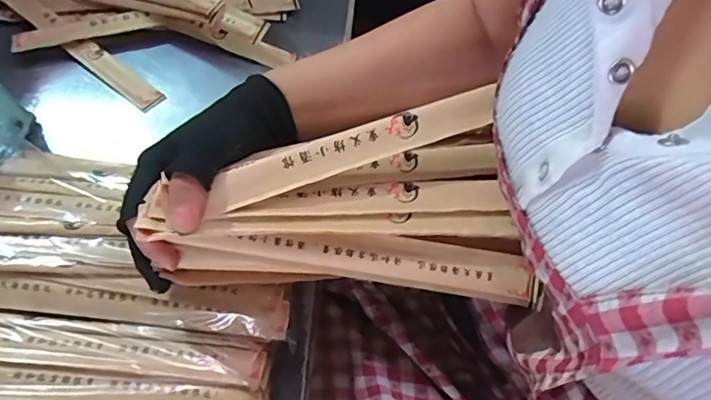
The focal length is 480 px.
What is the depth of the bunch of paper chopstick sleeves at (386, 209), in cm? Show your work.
Edges: (135, 222), (478, 148)
True span ≈ 24.2 cm
Span in pixels = sqrt((478 - 135)^2 + (222 - 148)^2) = 351 px
Depth = focal length * true span / span in pixels = 480 * 24.2 / 351 = 33.1 cm
